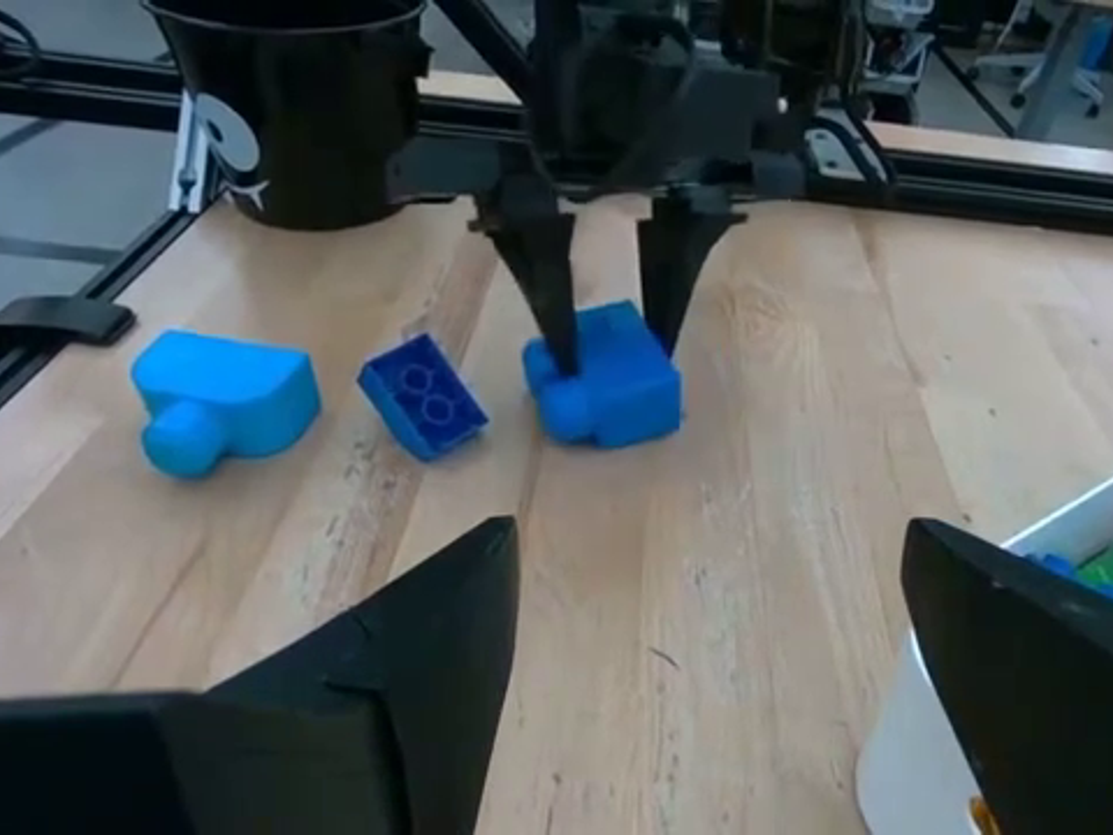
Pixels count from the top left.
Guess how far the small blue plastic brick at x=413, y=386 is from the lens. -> Somewhere near 31.8 centimeters.
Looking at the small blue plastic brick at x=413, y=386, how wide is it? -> Probably around 3.5 centimeters.
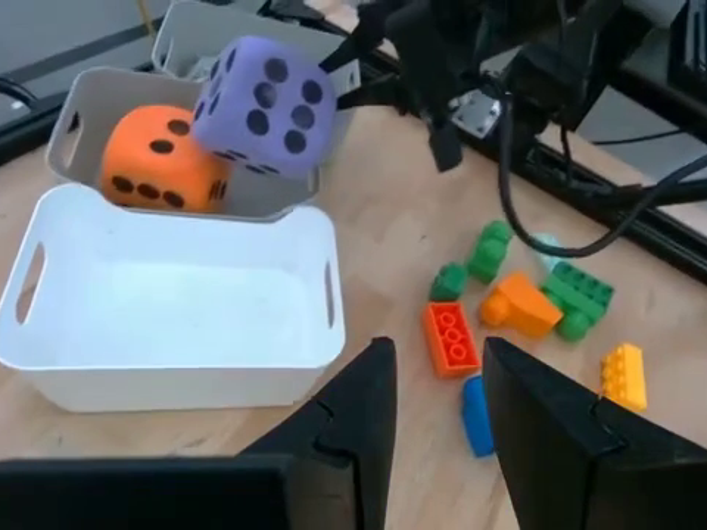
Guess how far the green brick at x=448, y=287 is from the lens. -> Somewhere near 43.3 centimeters.
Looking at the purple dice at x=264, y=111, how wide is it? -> Probably around 9.2 centimeters.
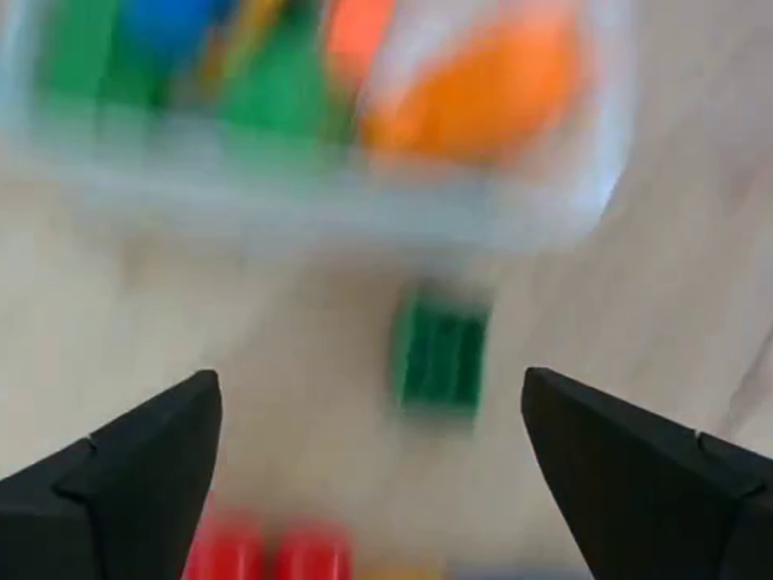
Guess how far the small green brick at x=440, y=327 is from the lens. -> Somewhere near 19.9 centimeters.
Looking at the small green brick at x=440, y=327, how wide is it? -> Probably around 3.4 centimeters.
